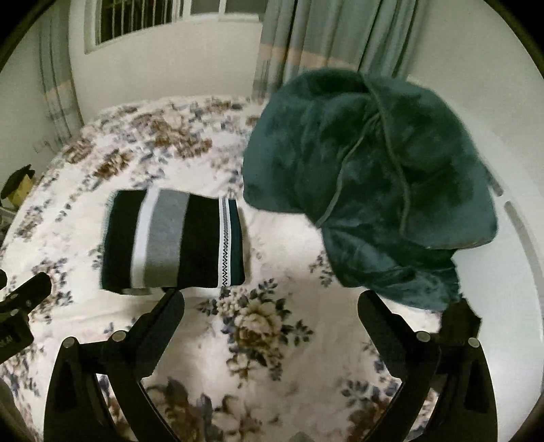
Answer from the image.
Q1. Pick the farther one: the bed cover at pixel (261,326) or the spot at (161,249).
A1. bed cover at pixel (261,326)

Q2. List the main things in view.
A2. Bed, floral cover, folded black cloth, rumpled fabric, curtains, gripper fingers

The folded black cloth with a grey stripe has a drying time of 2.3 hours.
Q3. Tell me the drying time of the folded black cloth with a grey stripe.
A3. The folded black cloth's drying time is 2.3 hours.

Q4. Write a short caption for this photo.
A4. A gripper reaches over a bed where a folded cloth and a rumpled heap of fabric lie on a floral cover.

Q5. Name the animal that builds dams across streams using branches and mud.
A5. The beaver builds dams across streams using branches and mud.

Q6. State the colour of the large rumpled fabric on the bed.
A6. Dark green

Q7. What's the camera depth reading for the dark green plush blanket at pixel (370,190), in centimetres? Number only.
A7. 51.2

